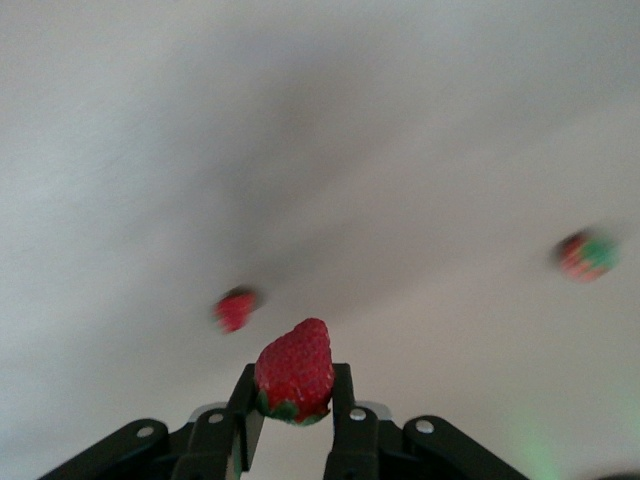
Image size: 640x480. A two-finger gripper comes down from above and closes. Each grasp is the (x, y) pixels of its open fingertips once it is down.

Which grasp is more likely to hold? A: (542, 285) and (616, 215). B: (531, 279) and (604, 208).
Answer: A

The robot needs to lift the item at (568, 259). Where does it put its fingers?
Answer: [[545, 235], [616, 269]]

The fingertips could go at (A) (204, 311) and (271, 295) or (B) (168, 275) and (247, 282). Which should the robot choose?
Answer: A

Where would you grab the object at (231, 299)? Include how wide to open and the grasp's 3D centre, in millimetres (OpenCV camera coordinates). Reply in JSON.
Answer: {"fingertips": [[209, 296], [262, 311]], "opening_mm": 48, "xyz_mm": [-77, 56, 344]}

